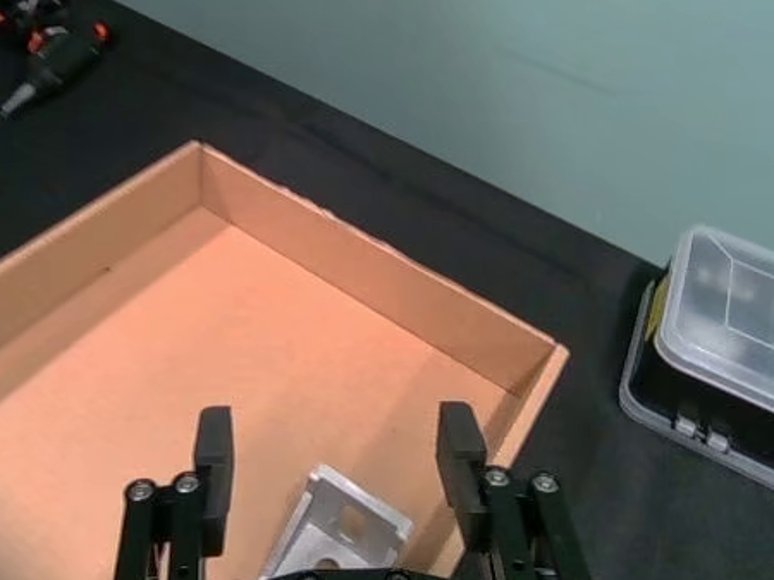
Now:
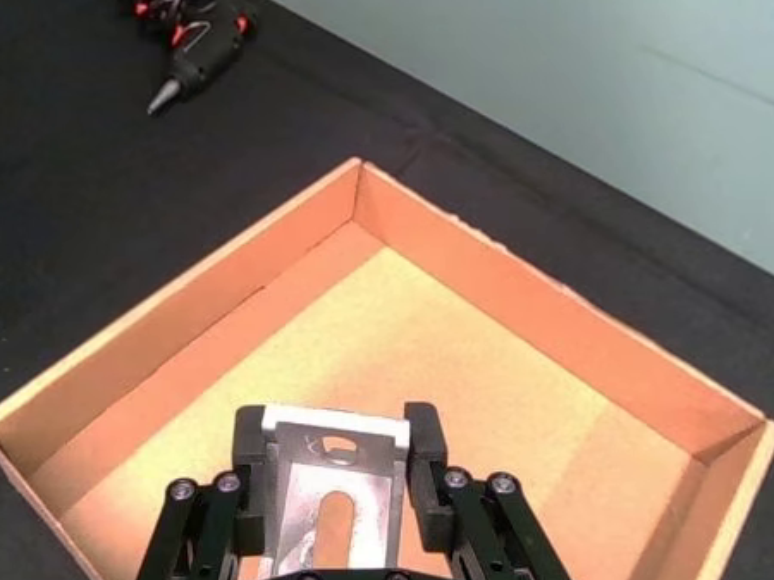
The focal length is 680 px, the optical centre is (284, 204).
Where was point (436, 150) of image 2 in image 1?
[285, 138]
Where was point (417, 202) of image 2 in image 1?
[251, 178]
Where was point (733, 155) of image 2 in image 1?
[580, 143]
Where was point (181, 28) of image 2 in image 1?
[37, 34]
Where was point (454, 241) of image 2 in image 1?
[289, 213]
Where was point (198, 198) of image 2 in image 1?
[49, 192]
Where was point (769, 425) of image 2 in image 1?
[557, 349]
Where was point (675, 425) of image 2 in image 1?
[490, 364]
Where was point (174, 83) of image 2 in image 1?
[29, 86]
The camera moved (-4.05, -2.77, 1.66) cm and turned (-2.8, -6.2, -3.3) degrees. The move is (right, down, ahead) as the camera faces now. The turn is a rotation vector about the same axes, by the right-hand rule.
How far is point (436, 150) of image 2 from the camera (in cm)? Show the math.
Match in image 1: (285, 138)
Lens distortion: small
Corrected for the turn = (285, 138) rotated by (2.8, 6.2, 3.3) degrees = (364, 106)
Disparity in x = 364 - 436 = -72 px
Pixels from centre = 364 - 284 = 80 px
Depth = (focal length · move right - pixels from centre · move ahead) / disparity = (680 · (-4.05) - 80 · 1.66) / (-72) = (-2754 - 132.8) / (-72) = -2886.8 / (-72) = 40.1 cm
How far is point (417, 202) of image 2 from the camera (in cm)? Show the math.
Match in image 1: (251, 178)
Lens distortion: small
Corrected for the turn = (251, 178) rotated by (2.8, 6.2, 3.3) degrees = (327, 145)
Disparity in x = 327 - 417 = -90 px
Pixels from centre = 327 - 284 = 43 px
Depth = (focal length · move right - pixels from centre · move ahead) / disparity = (680 · (-4.05) - 43 · 1.66) / (-90) = (-2754 - 71.38) / (-90) = -2825.38 / (-90) = 31.4 cm
